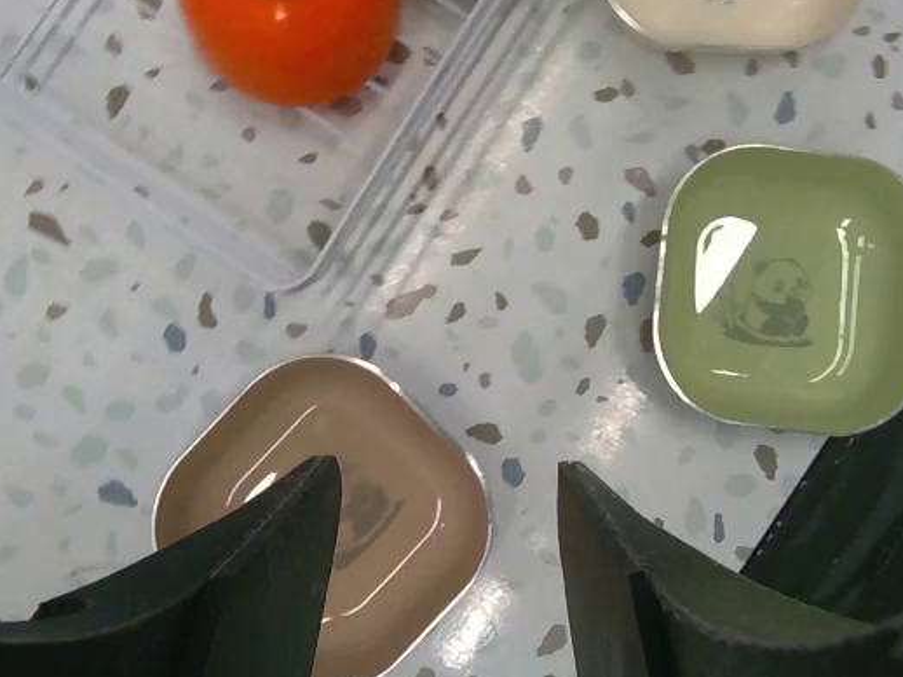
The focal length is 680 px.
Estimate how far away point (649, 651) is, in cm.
7.2
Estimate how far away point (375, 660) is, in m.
0.330
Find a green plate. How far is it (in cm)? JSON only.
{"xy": [795, 297], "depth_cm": 37.8}
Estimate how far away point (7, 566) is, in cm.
35.8
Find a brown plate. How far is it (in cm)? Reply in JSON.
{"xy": [415, 524], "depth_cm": 35.8}
